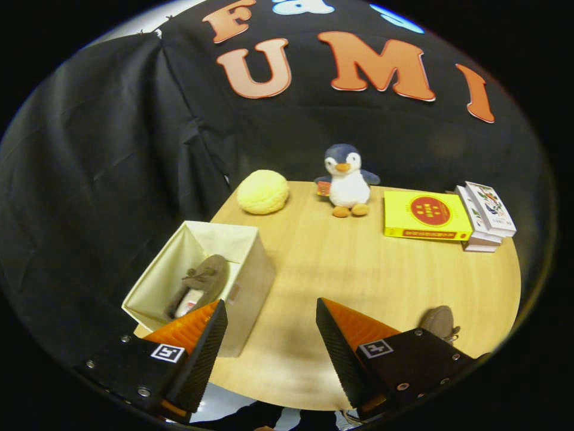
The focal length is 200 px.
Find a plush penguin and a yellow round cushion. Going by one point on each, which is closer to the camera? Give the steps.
Plush penguin: pixel (348, 178), depth ≈ 49.4 cm
Yellow round cushion: pixel (263, 189), depth ≈ 57.6 cm
Compare the depths: 49.4 < 57.6
Answer: plush penguin
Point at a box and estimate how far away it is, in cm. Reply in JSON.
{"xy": [425, 214], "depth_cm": 40.4}
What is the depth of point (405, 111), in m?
0.41
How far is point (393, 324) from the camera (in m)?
0.28
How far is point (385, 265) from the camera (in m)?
0.39
